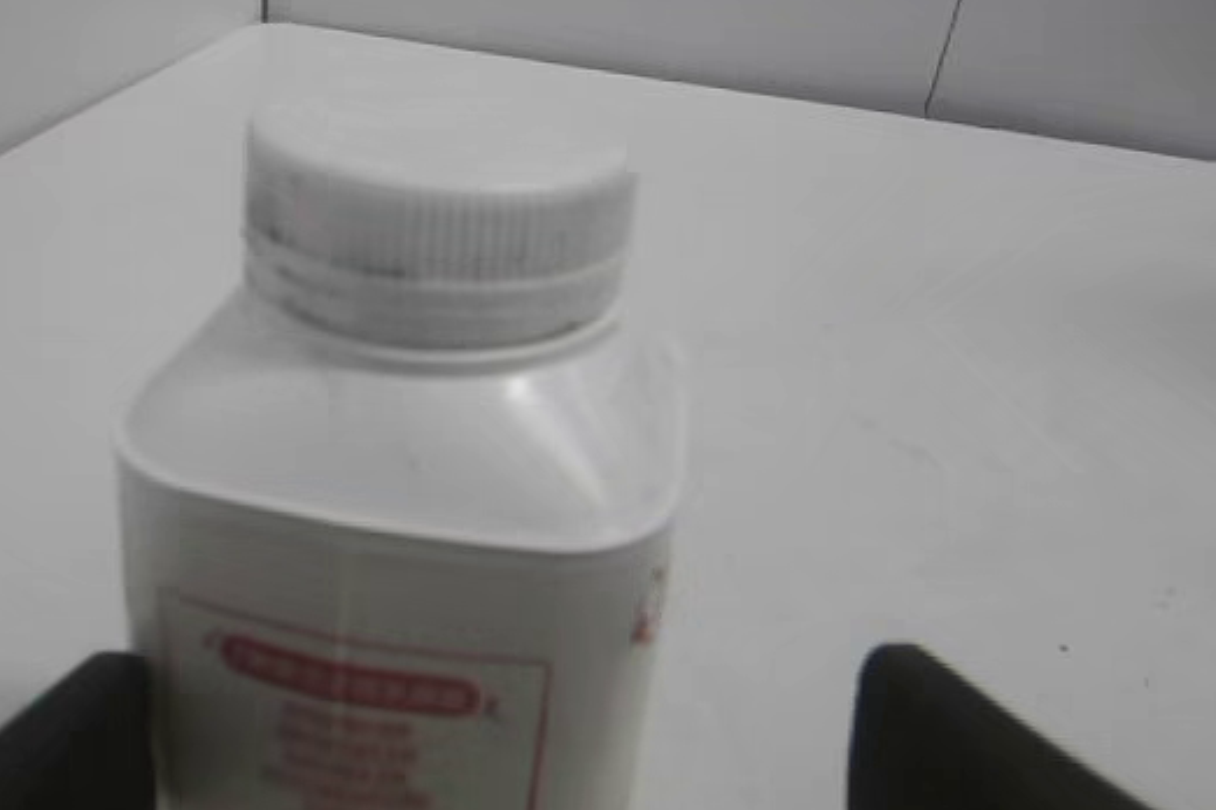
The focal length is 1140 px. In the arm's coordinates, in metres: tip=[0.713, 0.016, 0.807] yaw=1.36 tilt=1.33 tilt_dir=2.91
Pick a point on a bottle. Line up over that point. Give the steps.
Bottle: at (408, 573)
Where the gripper would land: (503, 732)
Error right in the image: about -0.011 m
Error up in the image: about -0.004 m
Image right, in the arm's axes = (cos(yaw), sin(yaw)) = (cos(1.36), sin(1.36)) = (0.209, 0.978)
Image up, in the arm's axes = (-sin(yaw), cos(yaw)) = (-0.978, 0.209)
Move = error right * image right + error up * image up = -0.011 * (0.209, 0.978) + (-0.004) * (-0.978, 0.209) = (0.002, -0.012) m
New position = tip + move = (0.713, 0.016) + (0.002, -0.012) = (0.715, 0.004) m
Length of the move = sqrt(0.002^2 + (-0.012)^2) = 0.012 m
Lined up already (within 0.02 m)? 0.012 < 0.02, so yes
